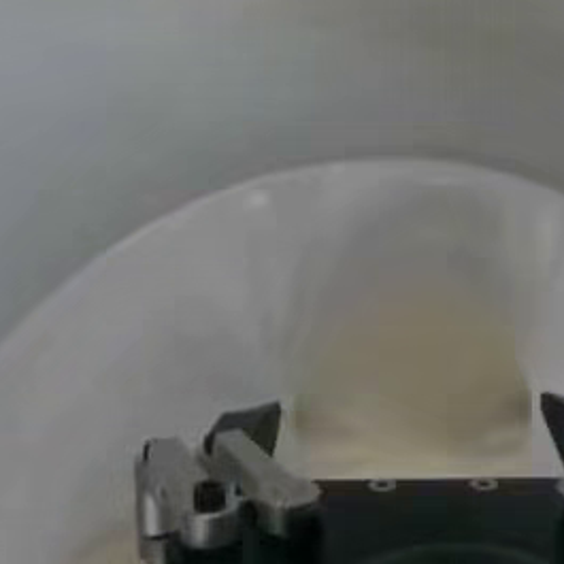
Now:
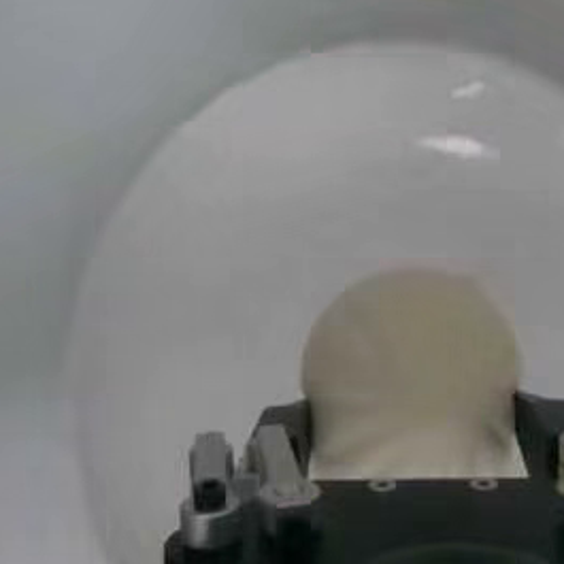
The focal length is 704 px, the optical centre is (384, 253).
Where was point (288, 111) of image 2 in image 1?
[233, 251]
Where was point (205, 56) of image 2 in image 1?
[121, 154]
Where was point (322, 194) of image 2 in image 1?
[279, 362]
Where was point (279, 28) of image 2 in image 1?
[231, 117]
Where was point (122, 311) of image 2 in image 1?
out of view
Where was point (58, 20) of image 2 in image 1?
out of view
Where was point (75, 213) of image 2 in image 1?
out of view
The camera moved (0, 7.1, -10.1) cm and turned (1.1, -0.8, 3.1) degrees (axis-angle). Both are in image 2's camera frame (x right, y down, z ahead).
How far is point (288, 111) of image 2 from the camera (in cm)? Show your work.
Same point in image 1: (233, 251)
Lens distortion: small
With the camera's turn undone = (233, 251) rotated by (-1.1, 0.8, -3.1) degrees = (244, 272)
Shift in y = 272 - 111 = 161 px
Pixels from centre = 272 - 253 = 19 px
Depth = (focal length * move down - pixels from centre * move ahead) / shift = (704 * 7.1 - 19 * (-10.1)) / 161 = (4998.4 - (-191.9)) / 161 = 5190.3 / 161 = 32.2 cm
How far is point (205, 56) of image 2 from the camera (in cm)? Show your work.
Same point in image 1: (121, 154)
Lens distortion: small
With the camera's turn undone = (121, 154) rotated by (-1.1, 0.8, -3.1) degrees = (128, 182)
Shift in y = 182 - 56 = 126 px
Pixels from centre = 182 - 253 = -71 px
Depth = (focal length * move down - pixels from centre * move ahead) / shift = (704 * 7.1 - (-71) * (-10.1)) / 126 = (4998.4 - 717.1) / 126 = 4281.3 / 126 = 34.0 cm
